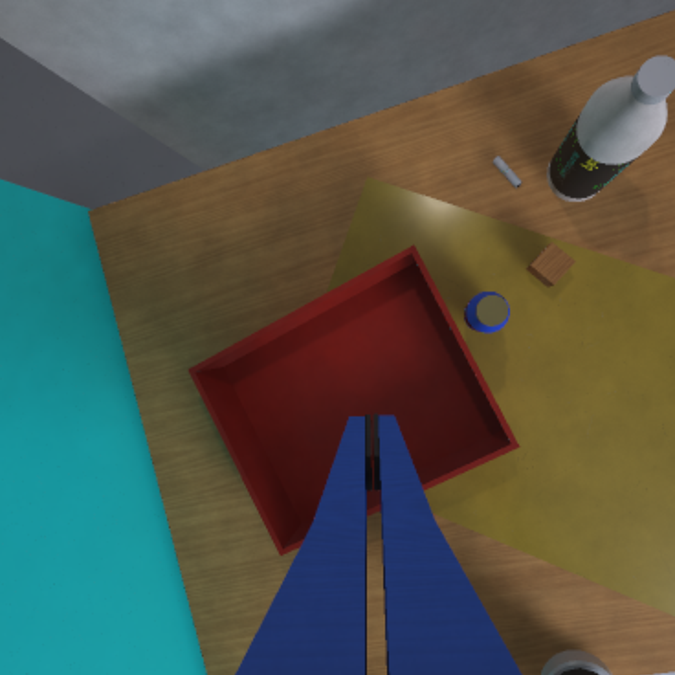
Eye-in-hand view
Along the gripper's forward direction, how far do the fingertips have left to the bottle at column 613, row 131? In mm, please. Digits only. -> 300
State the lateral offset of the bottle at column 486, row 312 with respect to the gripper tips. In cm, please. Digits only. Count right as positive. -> +11.4
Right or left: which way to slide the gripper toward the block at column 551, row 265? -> right
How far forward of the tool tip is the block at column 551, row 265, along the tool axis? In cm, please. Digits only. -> 38.2
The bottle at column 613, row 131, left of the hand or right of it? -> right
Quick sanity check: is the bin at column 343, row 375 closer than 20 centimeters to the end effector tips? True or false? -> false
